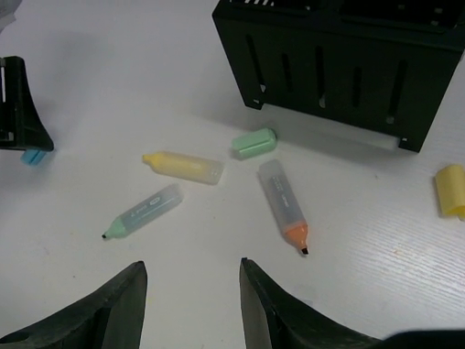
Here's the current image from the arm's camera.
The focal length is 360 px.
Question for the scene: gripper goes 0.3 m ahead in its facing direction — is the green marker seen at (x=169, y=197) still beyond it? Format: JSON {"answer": false}
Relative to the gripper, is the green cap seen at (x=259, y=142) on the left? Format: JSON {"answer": false}
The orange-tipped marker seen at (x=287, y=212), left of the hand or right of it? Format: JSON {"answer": "right"}
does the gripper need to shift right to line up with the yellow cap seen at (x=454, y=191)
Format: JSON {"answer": true}
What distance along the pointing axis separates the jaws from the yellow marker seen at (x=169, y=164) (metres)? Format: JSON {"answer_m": 0.232}
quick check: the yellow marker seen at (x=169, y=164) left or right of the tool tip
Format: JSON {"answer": "left"}
